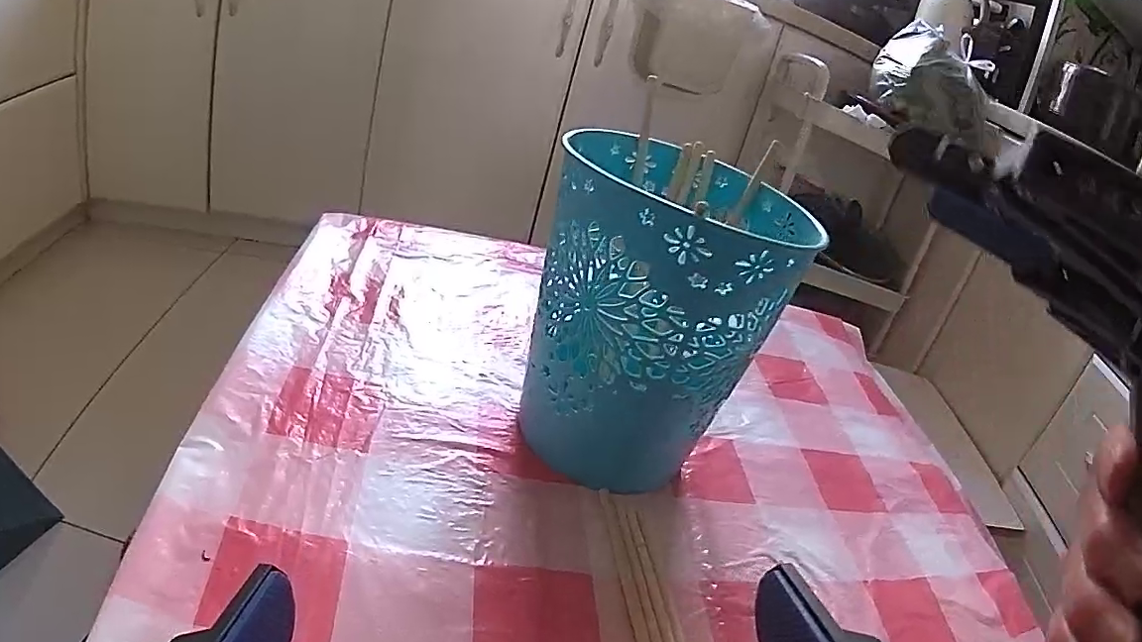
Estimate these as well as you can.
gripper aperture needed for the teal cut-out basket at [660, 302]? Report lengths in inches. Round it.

4 inches

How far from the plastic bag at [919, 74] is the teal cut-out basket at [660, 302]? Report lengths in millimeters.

958 millimeters

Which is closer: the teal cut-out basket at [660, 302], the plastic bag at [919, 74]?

the teal cut-out basket

